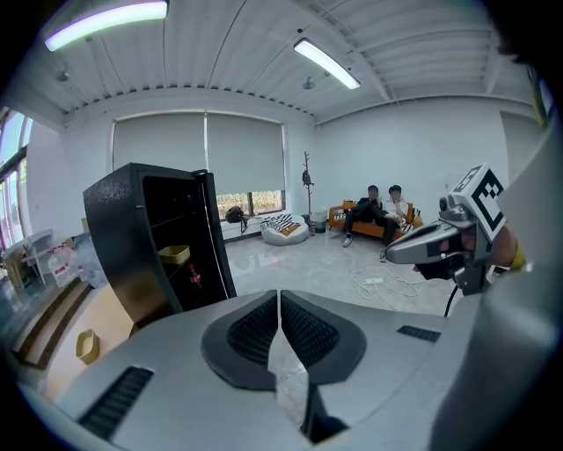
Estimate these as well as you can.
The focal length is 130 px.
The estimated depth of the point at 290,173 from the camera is 2.91 metres.
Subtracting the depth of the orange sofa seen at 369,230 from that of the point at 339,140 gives 0.78 metres.
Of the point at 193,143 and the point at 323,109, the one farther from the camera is the point at 323,109.
